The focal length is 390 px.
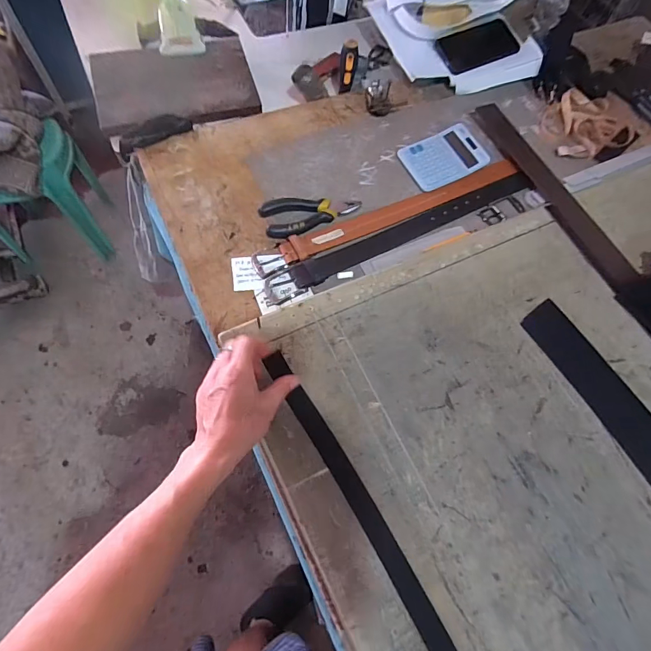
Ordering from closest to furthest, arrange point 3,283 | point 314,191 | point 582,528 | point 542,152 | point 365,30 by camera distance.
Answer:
point 582,528, point 314,191, point 542,152, point 365,30, point 3,283

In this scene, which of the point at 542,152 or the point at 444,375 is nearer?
the point at 444,375

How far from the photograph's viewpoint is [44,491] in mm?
1130

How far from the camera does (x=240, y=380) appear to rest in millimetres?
406

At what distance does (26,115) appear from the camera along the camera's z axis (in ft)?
3.53

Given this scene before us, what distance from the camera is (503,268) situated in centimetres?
58.4

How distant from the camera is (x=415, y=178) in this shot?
2.155 ft

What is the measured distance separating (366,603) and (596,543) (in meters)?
0.28

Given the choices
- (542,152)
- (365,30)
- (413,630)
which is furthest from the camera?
(365,30)

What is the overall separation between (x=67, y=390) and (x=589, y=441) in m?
1.38

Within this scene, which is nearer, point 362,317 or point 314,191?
point 362,317

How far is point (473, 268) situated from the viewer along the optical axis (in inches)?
22.73

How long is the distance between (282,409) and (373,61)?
2.473ft

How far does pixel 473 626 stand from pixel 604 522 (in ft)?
0.65

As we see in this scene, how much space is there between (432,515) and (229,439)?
0.813ft

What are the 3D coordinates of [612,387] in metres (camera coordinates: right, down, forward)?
(0.391, 0.084, 0.530)

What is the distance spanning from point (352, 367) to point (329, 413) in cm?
6.6

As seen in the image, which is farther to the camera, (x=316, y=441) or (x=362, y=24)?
(x=362, y=24)

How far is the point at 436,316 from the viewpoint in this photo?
1.777 feet

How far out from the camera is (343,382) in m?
0.49

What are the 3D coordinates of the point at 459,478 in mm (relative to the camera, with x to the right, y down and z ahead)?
(159, 182, 463)

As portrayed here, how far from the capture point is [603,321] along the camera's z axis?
0.56 m

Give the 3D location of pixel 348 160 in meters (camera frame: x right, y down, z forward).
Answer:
(0.040, -0.281, 0.662)
